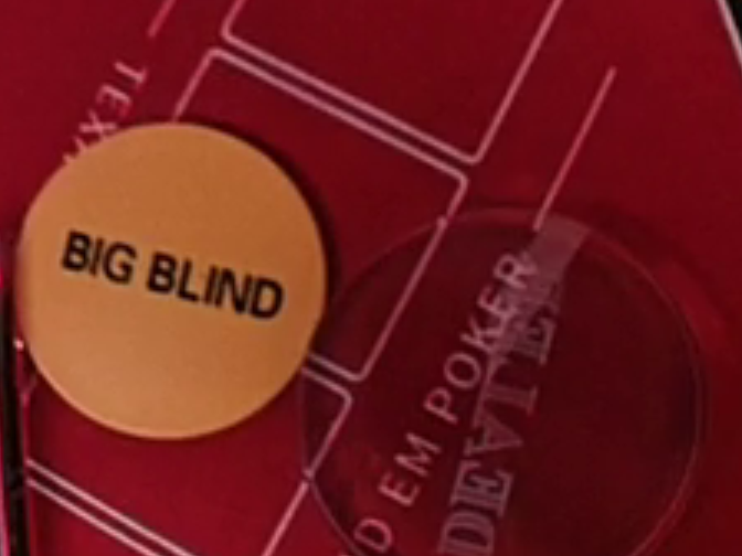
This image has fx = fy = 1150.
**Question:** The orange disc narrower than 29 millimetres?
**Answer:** no

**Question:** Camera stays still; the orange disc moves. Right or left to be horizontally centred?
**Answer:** right

